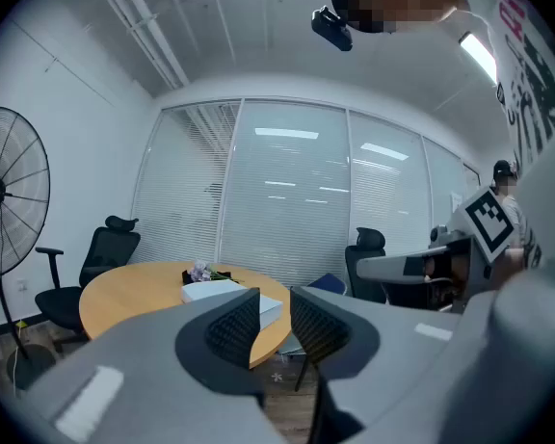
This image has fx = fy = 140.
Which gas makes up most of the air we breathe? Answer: Nitrogen
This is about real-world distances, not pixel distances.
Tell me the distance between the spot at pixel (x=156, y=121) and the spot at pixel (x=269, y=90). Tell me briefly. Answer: Estimated: 1.38 m.
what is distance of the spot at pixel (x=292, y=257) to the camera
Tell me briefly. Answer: Maybe 1.17 m.
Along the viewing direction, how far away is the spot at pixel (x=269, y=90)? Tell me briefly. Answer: 1.24 m.
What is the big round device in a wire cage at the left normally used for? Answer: Blowing air to cool people
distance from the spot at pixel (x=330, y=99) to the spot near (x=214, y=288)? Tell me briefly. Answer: Around 1.97 m.
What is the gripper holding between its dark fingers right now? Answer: Nothing, it looks empty
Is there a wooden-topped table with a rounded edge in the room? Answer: Yes, there is
